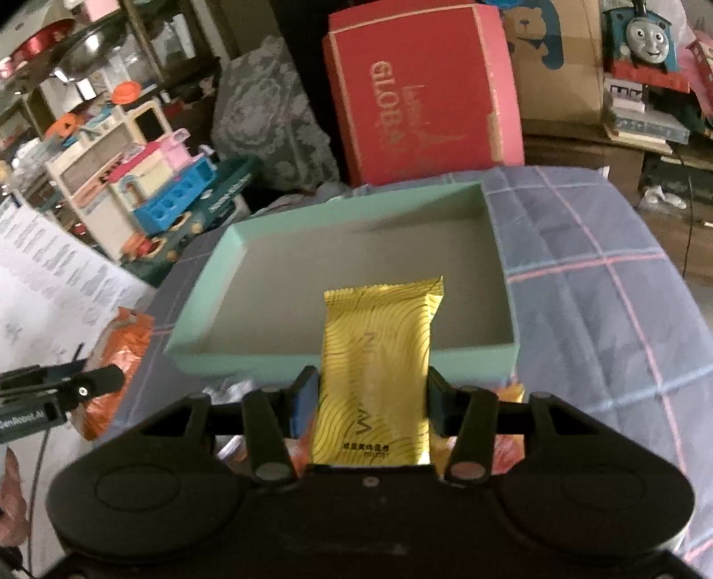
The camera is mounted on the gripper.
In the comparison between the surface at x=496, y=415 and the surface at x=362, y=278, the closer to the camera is the surface at x=496, y=415.
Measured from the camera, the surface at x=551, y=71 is 459 mm away.
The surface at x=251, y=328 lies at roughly 405 mm from the camera.
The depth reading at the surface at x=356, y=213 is 447 mm.
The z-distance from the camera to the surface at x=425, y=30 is 436 mm.
